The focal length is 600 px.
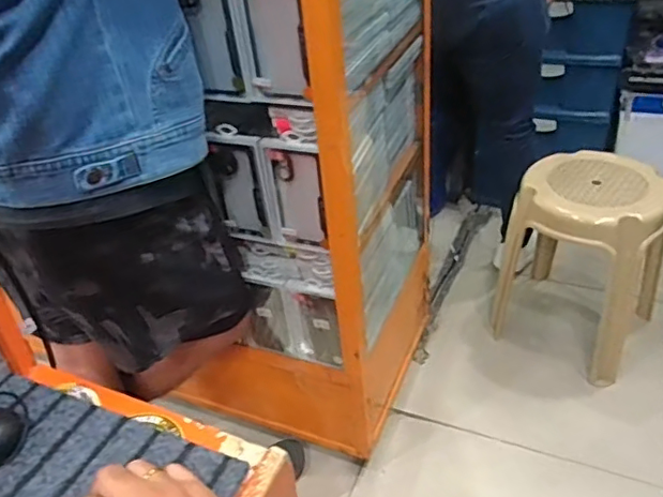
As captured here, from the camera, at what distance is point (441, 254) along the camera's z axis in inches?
76.08

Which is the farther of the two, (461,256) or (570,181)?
(461,256)

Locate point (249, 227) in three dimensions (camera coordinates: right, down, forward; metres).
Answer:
(-0.138, -0.035, 1.013)

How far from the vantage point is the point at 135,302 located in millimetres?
894

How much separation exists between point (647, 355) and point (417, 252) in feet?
2.101

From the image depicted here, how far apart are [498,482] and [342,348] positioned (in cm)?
48.3

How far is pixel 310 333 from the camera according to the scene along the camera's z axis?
3.619 ft

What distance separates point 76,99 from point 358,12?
1.316 ft

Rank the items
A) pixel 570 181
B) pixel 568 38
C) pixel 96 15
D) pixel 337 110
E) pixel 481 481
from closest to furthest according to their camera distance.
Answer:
pixel 96 15
pixel 337 110
pixel 481 481
pixel 570 181
pixel 568 38

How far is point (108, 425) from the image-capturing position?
0.516 metres

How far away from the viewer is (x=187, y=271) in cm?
92.1

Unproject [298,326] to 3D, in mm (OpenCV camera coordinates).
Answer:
(-61, 142, 1102)

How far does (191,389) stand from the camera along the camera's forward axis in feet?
4.714

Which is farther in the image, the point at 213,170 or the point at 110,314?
the point at 213,170

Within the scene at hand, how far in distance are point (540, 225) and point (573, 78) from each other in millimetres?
656

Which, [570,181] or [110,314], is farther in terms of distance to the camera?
[570,181]

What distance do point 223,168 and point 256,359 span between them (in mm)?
468

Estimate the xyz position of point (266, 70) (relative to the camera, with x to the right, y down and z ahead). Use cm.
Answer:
(-8.8, -24.0, 81.2)

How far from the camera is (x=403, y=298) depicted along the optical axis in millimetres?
1453

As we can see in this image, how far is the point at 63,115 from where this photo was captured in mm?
687

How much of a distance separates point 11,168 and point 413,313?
1030 millimetres

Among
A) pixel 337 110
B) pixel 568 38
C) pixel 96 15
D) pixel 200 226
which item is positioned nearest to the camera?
pixel 96 15

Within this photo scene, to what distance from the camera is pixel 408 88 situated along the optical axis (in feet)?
3.809
